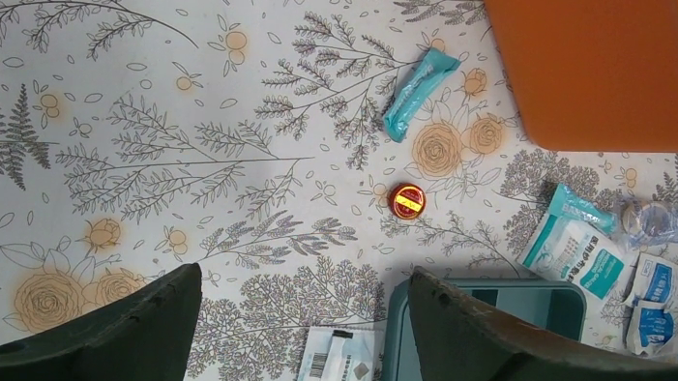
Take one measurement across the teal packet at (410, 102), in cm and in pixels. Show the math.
Physical span: about 6.9 cm
Edge pixels: (387, 133), (446, 55)
Span in the image = sqrt((446 - 387)^2 + (133 - 55)^2) = 98 px
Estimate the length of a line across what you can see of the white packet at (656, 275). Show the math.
Physical span: about 3.8 cm
Edge pixels: (649, 301), (662, 259)
Span in the image = sqrt((662 - 649)^2 + (301 - 259)^2) = 44 px
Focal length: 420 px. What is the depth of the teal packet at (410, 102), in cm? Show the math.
Distance = focal length * physical span / span in the image = 420 * 6.9 / 98 = 29.6 cm
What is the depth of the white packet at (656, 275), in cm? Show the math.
Distance = focal length * physical span / span in the image = 420 * 3.8 / 44 = 36.3 cm
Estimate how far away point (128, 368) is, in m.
0.090
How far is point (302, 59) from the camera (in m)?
0.271
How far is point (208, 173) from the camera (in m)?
0.270
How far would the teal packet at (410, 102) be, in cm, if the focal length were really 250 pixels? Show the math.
Distance = focal length * physical span / span in the image = 250 * 6.9 / 98 = 17.6 cm
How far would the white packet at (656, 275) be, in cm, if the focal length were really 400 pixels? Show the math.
Distance = focal length * physical span / span in the image = 400 * 3.8 / 44 = 34.5 cm
